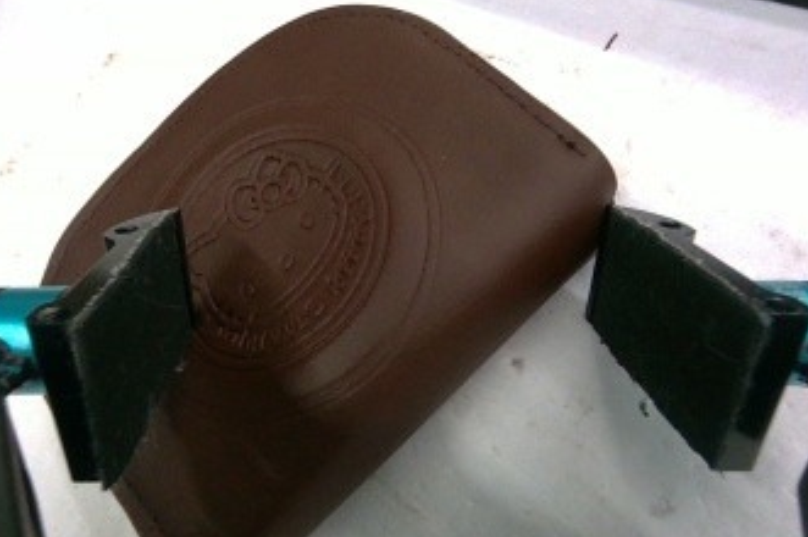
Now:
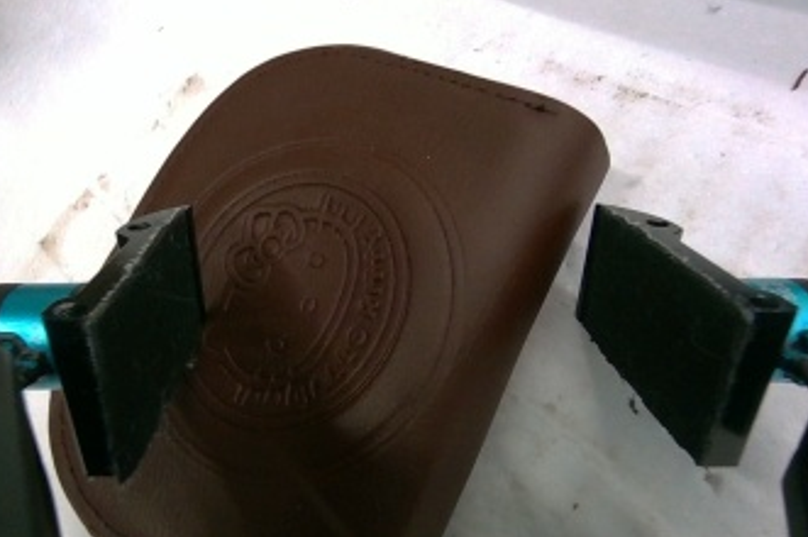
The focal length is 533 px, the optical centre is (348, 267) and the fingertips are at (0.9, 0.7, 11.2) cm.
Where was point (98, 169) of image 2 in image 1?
[23, 135]
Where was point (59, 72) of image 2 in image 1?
out of view
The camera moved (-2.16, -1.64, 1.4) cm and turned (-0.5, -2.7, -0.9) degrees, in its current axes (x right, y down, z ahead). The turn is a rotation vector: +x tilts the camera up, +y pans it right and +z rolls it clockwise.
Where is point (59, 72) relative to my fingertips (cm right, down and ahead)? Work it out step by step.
Same point in image 1: out of view, so can't triangulate
Depth by eye ~ 21.3 cm
Right of the camera ~ -11.7 cm
Down from the camera ~ -7.9 cm
Offset = (right, down, depth) - fingertips = (-11.7, -7.9, 21.3) - (0.9, 0.7, 11.2) = (-12.6, -8.6, 10.1) cm
Between the fingers? no
